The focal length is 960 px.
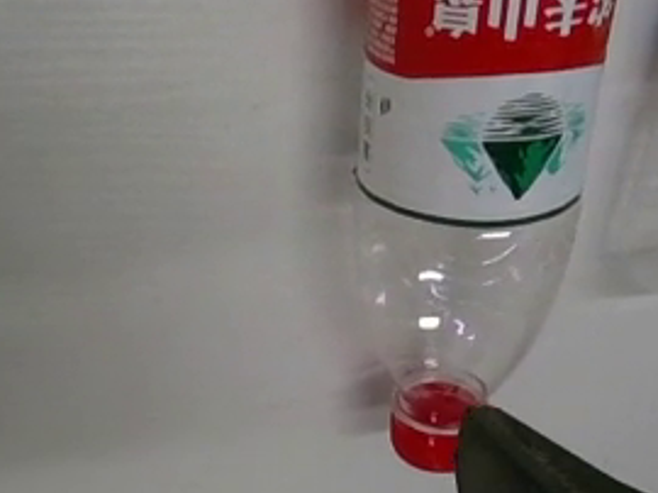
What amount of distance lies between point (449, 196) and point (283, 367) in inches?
4.09

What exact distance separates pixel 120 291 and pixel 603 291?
18.9cm

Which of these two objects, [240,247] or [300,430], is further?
[300,430]

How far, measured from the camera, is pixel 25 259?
27.0 centimetres

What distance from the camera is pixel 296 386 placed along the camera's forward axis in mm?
334

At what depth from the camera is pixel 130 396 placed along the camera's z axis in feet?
1.005

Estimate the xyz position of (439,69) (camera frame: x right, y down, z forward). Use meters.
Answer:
(0.026, -0.042, 0.239)

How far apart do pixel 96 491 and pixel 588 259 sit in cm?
19.7

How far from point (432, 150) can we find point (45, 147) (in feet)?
0.341

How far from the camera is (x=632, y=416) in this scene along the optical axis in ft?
1.372

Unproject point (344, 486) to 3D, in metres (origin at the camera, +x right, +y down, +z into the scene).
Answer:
(0.006, 0.093, 0.367)

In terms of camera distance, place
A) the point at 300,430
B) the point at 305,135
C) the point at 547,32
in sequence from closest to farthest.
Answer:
the point at 547,32
the point at 305,135
the point at 300,430

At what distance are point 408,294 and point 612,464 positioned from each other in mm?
201

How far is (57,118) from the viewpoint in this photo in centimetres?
25.6

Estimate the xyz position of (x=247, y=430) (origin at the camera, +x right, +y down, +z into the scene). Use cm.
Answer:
(-2.9, 6.5, 33.4)

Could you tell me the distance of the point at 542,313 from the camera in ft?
0.953

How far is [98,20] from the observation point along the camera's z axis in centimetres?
25.0

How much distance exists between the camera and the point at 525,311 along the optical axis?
0.283m

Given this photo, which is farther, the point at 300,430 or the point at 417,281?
the point at 300,430

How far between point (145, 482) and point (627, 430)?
0.214 metres

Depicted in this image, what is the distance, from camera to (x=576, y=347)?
0.384 m

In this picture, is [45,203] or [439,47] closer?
[439,47]

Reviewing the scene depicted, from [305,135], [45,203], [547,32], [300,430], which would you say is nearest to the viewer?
[547,32]
